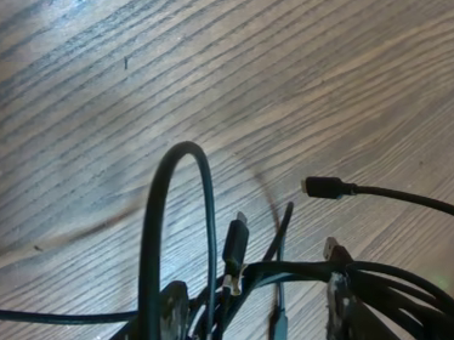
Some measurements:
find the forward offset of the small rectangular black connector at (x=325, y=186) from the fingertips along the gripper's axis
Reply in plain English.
The axial distance from the jaws to the small rectangular black connector at (x=325, y=186) is 20.4 centimeters.
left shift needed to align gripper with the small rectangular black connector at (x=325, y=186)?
No
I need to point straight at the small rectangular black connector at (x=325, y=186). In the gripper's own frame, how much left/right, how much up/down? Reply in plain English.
To line the gripper up with the small rectangular black connector at (x=325, y=186) in its own frame, it should move 4.9 centimeters right and 8.2 centimeters down.
